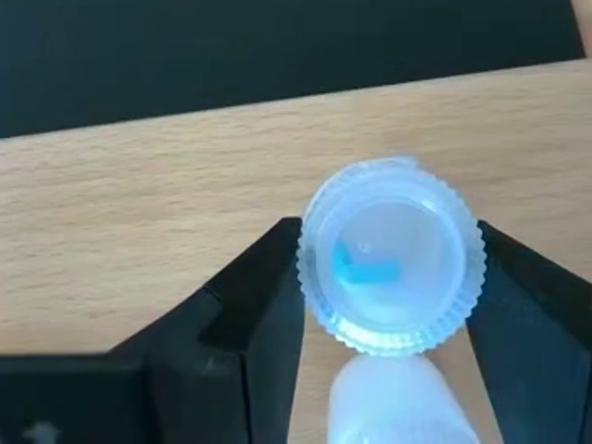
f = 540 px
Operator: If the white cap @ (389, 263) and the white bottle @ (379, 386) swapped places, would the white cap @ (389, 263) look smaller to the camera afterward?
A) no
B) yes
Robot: B) yes
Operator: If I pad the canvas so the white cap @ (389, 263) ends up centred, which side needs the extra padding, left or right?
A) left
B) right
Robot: B) right
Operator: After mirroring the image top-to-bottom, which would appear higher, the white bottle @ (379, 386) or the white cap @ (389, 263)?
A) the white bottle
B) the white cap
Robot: A) the white bottle
